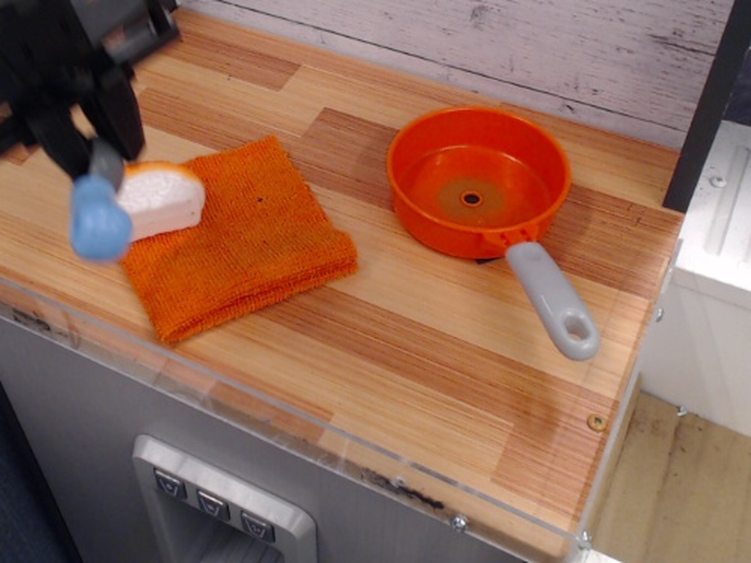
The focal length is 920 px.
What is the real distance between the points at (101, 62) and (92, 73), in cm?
0.6
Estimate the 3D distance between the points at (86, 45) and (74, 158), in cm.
5.0
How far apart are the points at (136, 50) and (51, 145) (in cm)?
5.1
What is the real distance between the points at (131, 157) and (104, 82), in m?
0.045
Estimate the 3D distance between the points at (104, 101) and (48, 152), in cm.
3.0
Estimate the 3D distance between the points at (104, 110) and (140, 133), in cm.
2.2
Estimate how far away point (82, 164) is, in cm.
37.6
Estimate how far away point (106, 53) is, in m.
0.362
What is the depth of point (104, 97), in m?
0.361
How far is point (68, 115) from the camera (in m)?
0.360
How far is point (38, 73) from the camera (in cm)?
33.8
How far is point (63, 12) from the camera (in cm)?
33.0
